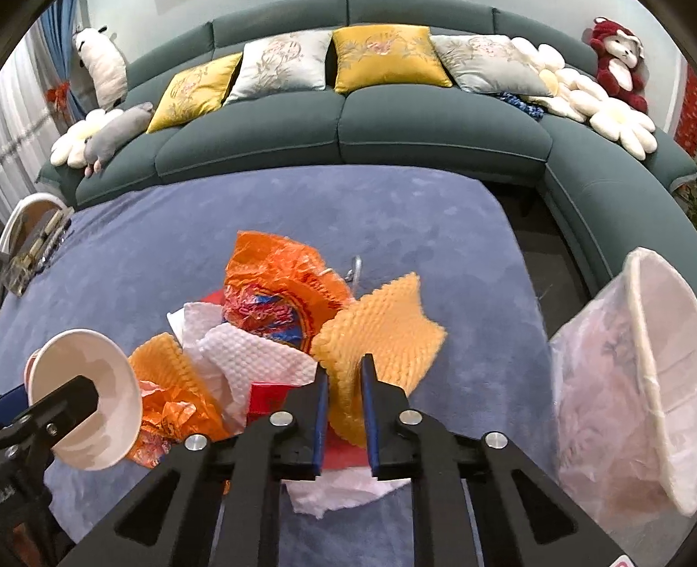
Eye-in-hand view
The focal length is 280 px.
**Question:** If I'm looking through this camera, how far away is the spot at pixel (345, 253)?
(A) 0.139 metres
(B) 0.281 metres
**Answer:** B

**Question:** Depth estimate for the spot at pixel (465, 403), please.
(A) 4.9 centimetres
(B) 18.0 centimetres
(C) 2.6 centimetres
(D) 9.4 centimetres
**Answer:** B

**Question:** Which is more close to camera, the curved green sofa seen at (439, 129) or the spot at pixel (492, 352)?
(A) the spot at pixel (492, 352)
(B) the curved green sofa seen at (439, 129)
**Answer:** A

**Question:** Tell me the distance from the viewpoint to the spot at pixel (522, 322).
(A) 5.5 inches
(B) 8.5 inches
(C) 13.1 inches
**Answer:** B

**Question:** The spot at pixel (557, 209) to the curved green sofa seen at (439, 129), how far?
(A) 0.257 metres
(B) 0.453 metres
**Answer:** B

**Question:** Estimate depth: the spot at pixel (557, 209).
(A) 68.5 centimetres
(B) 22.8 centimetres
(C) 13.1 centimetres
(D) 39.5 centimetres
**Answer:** A

